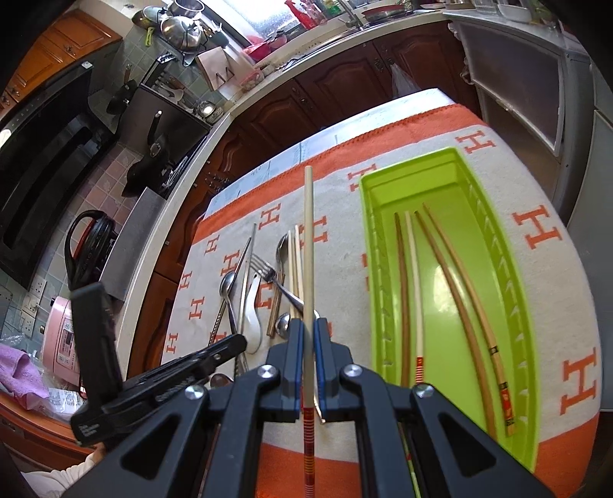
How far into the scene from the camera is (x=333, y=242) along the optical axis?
0.943 feet

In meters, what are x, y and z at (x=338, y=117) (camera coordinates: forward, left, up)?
(0.905, -0.141, 0.667)

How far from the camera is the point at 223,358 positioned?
0.609 ft

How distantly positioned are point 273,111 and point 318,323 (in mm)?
1078

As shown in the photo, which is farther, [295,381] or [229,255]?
[229,255]

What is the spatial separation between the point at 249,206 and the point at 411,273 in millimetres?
361

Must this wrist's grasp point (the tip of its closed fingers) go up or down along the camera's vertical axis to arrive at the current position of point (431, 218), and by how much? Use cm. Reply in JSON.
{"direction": "up", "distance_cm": 8.5}

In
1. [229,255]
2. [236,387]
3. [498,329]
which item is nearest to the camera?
[236,387]

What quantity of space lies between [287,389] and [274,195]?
395 millimetres

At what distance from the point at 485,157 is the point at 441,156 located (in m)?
0.081

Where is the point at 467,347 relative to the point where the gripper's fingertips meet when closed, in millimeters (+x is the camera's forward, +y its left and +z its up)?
(20, -129, -31)

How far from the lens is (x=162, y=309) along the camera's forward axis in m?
0.540

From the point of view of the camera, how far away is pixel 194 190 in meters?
0.698

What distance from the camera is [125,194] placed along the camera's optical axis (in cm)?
72.4

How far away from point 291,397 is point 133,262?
0.657m

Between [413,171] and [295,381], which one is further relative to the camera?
[413,171]

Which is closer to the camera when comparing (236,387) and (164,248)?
(236,387)

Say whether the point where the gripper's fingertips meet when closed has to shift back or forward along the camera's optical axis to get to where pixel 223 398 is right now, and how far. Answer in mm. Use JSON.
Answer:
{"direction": "back", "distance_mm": 59}

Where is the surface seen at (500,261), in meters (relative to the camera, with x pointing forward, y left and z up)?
(0.144, -0.158, 0.002)

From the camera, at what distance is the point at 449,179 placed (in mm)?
217

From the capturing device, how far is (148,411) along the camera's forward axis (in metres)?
0.100

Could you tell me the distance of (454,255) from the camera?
185mm

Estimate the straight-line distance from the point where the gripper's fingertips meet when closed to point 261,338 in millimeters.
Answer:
174

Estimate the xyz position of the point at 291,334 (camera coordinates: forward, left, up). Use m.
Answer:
(0.106, 0.007, -0.033)

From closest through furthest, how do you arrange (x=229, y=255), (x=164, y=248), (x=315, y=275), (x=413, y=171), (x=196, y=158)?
(x=413, y=171), (x=315, y=275), (x=229, y=255), (x=164, y=248), (x=196, y=158)

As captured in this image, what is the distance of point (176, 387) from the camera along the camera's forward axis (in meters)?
0.119

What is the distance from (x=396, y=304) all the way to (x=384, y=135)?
28.3 centimetres
